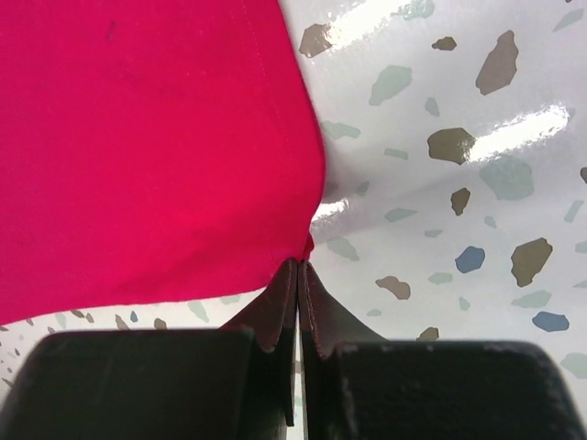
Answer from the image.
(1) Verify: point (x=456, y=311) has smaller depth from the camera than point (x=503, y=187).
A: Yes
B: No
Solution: B
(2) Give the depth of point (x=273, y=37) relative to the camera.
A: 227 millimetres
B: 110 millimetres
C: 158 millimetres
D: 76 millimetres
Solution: C
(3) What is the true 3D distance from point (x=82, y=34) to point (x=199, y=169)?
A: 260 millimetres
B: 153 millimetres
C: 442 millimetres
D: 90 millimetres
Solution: D
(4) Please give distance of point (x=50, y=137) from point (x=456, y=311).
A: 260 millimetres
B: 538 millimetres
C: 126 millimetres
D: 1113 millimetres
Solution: A
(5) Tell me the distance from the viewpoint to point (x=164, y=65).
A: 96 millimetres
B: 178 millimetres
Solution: B
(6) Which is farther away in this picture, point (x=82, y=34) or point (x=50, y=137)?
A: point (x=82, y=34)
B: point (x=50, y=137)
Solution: B
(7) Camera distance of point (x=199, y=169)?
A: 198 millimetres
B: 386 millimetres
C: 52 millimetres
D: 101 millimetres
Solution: A
